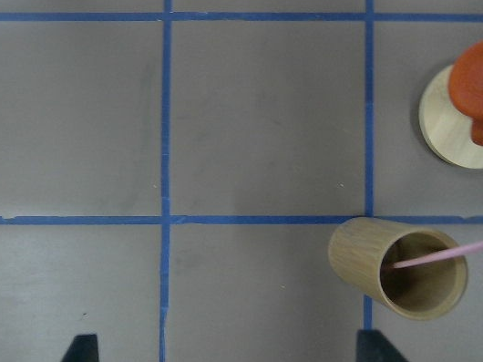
- gripper advance to level with the chopstick @ (439, 254) (centimeters): 22.0
- the chopstick @ (439, 254) left-right offset (centimeters; use signs: + is left): -20.9
